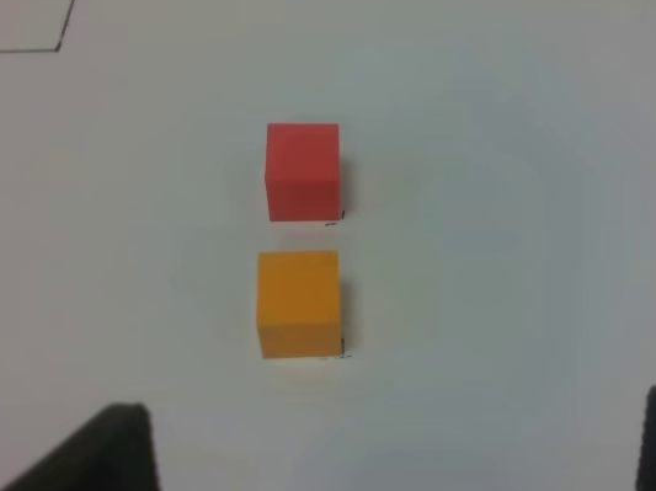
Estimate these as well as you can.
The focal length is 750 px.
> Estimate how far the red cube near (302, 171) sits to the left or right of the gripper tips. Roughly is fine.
29mm left.
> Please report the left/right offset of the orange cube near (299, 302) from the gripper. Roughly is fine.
28mm left.
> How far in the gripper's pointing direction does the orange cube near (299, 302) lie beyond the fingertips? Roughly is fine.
227mm.
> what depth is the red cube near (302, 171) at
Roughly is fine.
411mm.
